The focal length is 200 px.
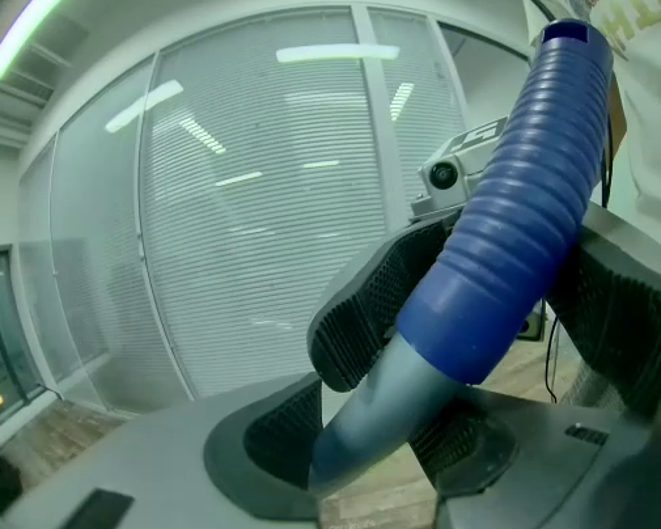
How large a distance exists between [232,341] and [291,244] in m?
0.568

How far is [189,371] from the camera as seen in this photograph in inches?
36.78

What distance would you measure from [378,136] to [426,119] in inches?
11.02

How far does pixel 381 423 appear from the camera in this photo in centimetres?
6.1

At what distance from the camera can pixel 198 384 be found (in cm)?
94.5

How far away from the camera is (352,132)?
79.7 cm

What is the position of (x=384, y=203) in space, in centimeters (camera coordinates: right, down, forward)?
(23.3, -27.4, 83.7)

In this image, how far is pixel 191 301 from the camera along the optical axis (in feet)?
2.906

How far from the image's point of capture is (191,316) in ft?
2.934

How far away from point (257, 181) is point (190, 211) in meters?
0.352

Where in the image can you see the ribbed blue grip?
[509,218]

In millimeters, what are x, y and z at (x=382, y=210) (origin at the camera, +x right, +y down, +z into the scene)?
(228, -244, 840)

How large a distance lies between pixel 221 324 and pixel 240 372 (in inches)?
11.15

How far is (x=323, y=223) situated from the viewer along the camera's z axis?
0.847m

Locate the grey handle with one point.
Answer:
(372, 401)

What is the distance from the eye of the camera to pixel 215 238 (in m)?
0.852
